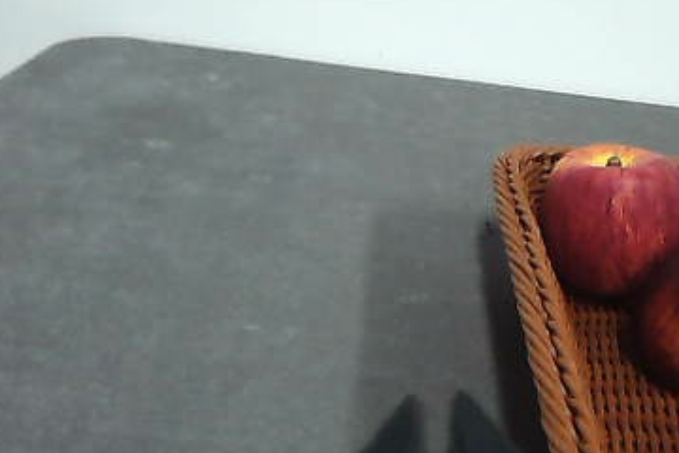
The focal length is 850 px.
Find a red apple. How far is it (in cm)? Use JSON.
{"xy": [615, 204], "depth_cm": 38.0}
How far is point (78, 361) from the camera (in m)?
0.340
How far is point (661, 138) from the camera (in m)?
0.672
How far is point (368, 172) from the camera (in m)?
0.536
